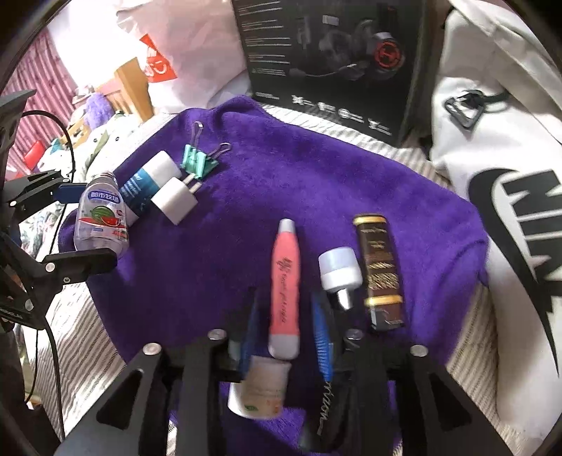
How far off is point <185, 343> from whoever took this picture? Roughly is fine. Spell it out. One hundred twenty-three millimetres
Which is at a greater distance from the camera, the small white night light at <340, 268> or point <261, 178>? Point <261, 178>
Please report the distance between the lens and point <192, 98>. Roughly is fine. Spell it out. Two hundred fifty-one millimetres
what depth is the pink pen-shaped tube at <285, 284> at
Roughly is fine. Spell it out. One hundred twenty-three millimetres
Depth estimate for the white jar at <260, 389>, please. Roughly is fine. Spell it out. Eighty-three millimetres
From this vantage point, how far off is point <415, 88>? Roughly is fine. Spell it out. One hundred thirty-two millimetres
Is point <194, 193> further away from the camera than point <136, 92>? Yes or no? No
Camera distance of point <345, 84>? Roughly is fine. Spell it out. One hundred seventy-one millimetres
